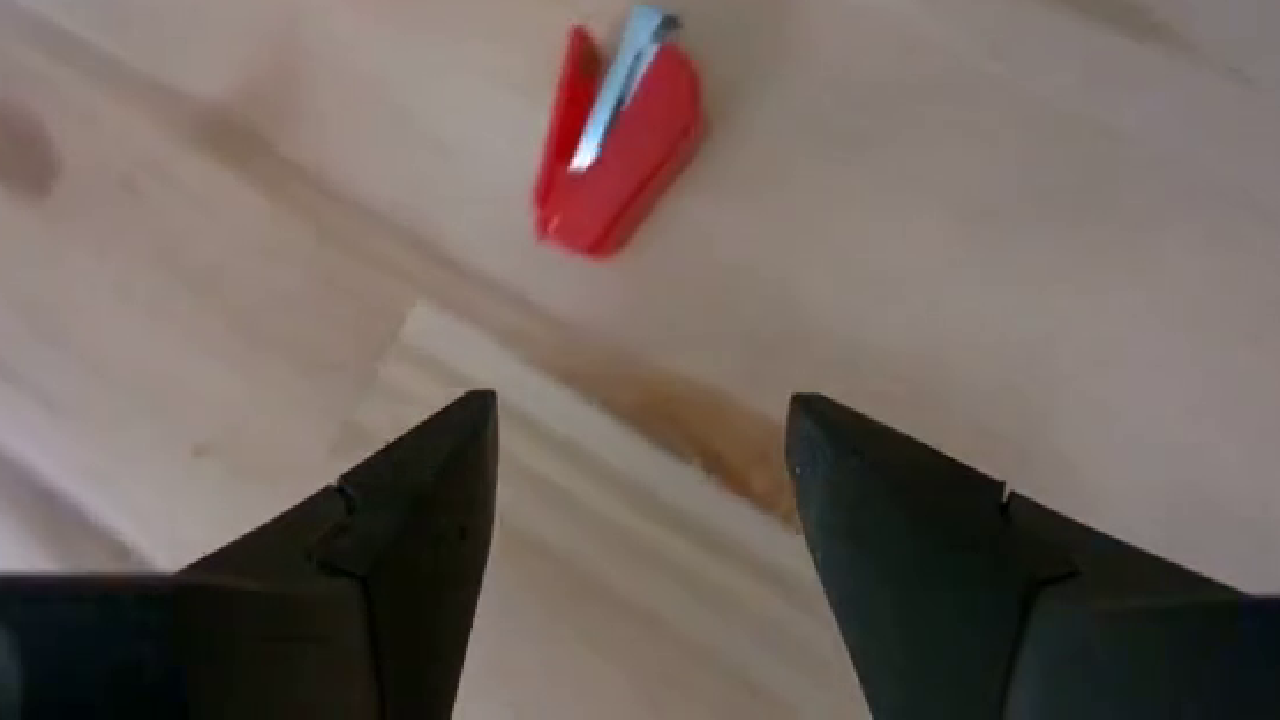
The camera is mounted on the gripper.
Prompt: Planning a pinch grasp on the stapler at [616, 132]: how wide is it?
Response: 2.6 centimeters.

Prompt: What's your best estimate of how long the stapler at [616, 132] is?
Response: 4.5 centimeters.

